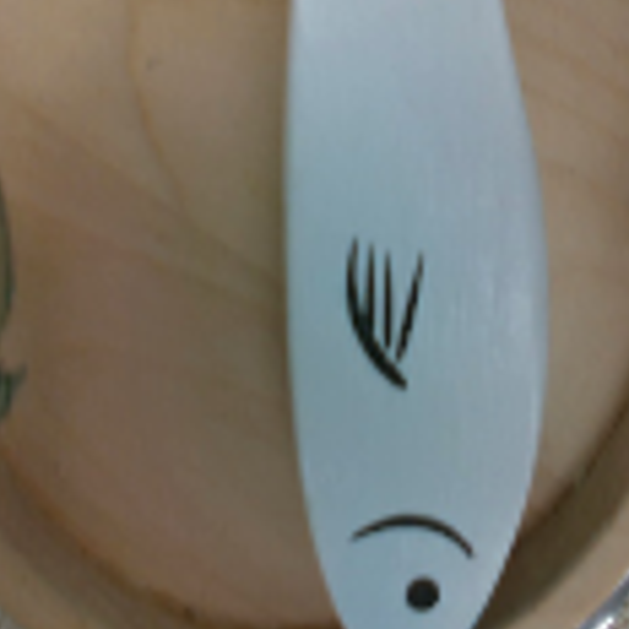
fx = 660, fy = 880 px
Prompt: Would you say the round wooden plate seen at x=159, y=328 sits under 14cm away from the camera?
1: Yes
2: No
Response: 1

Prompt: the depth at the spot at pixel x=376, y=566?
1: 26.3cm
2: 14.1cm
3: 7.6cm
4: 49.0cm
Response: 3

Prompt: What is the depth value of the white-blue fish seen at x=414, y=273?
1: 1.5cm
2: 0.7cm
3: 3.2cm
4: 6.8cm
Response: 4

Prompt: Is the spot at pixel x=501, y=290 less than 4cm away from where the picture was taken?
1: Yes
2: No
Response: 2

